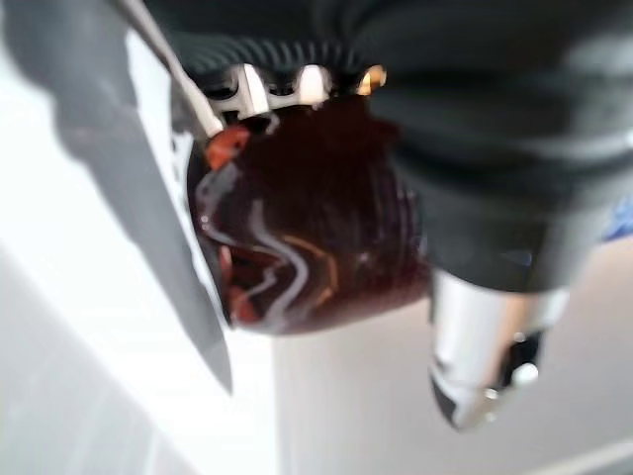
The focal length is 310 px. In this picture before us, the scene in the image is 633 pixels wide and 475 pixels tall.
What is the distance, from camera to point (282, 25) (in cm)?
6.3

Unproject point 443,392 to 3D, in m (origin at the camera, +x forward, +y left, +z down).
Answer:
(0.091, -0.035, 0.040)

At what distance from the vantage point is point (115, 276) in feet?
0.201

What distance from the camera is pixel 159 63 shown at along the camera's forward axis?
0.095 metres

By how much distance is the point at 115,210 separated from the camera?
64 mm

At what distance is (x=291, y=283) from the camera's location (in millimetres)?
102

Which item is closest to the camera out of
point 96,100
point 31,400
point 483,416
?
point 31,400

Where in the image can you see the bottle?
(302, 242)

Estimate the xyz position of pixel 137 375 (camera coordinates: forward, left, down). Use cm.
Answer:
(6.5, 3.8, 2.5)

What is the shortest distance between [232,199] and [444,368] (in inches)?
3.15

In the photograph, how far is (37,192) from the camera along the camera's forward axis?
0.045m

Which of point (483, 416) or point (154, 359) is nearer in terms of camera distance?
point (154, 359)

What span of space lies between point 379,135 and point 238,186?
0.046m

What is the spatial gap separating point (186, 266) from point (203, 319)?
1.9 centimetres

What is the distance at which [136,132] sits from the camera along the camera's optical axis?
76mm

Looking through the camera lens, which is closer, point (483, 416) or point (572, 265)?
point (572, 265)

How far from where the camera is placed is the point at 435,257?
0.072 m
